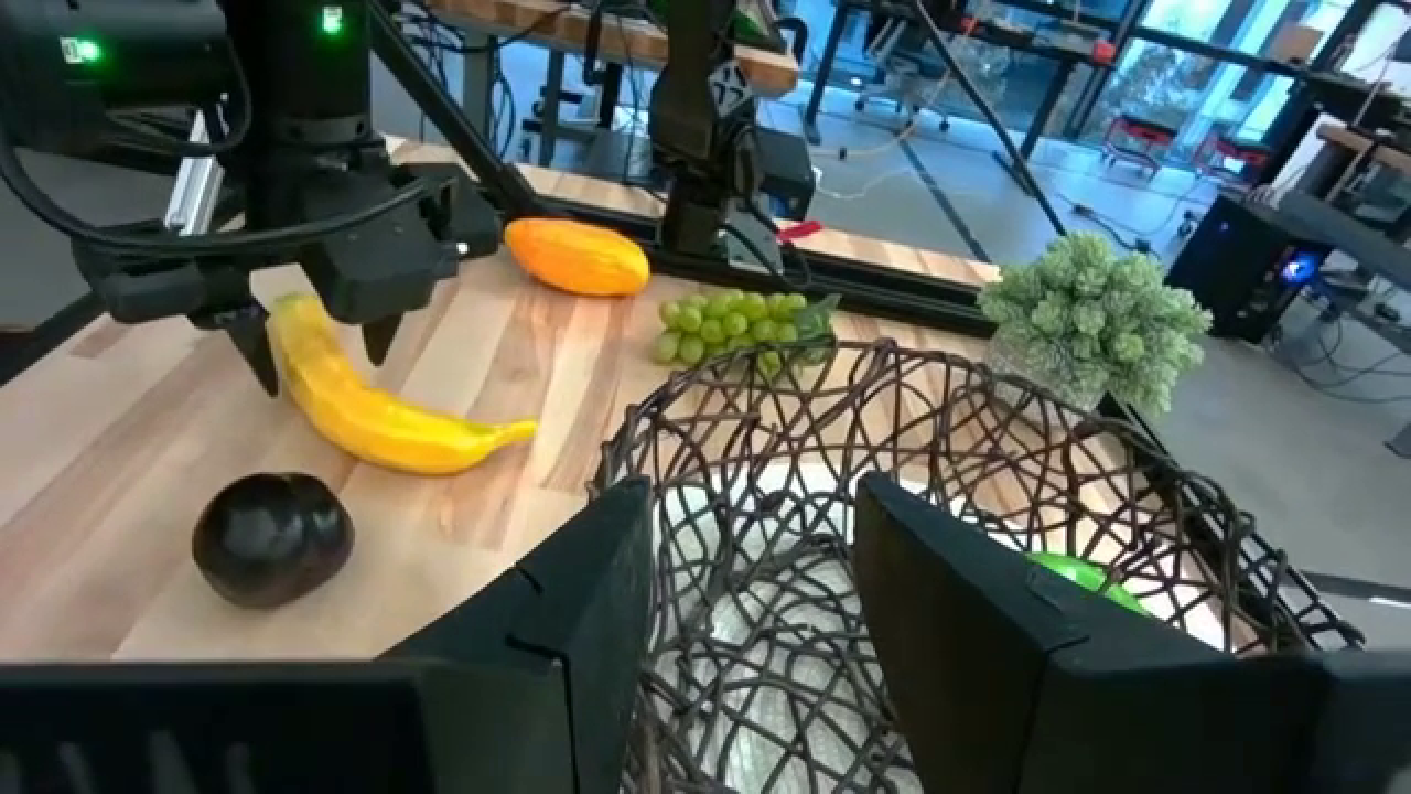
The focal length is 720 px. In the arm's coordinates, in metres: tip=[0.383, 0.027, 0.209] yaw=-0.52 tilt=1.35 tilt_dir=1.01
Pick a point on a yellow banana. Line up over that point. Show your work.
Yellow banana: pixel (413, 440)
Where the gripper would land: below the picture
Offset right in the picture ≈ -0.127 m
Offset up in the picture ≈ 0.220 m
Picture right, in the arm's axes = (cos(yaw), sin(yaw)) = (cos(-0.52), sin(-0.52)) = (0.868, -0.497)
Picture up, in the arm's axes = (-sin(yaw), cos(yaw)) = (0.497, 0.868)
Move = offset right × picture right + offset up × picture up = -0.127 × (0.868, -0.497) + 0.220 × (0.497, 0.868) = (-0.001, 0.254) m
Goal = tip + move = (0.383, 0.027) + (-0.001, 0.254) = (0.382, 0.281) m
Length of the move = √((-0.001)² + 0.254²) = 0.254 m
Lined up to begin with (within 0.02 m)? 0.254 ≥ 0.02, so no
